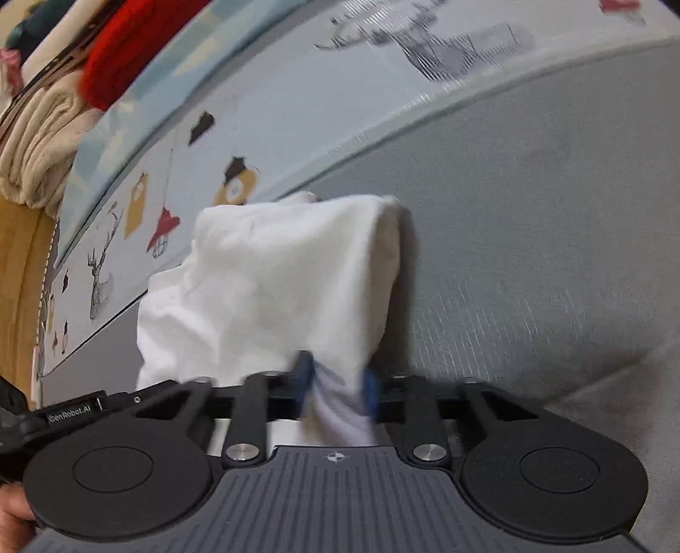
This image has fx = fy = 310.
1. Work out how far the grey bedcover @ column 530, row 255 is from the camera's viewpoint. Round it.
It's about 15 cm away.
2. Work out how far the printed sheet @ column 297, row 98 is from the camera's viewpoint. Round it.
It's about 29 cm away.
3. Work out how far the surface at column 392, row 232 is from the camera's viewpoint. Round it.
It's about 17 cm away.
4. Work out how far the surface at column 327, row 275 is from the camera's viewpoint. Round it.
It's about 16 cm away.
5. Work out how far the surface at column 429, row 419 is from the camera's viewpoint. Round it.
It's about 7 cm away.
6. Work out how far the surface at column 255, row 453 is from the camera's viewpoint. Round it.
It's about 6 cm away.
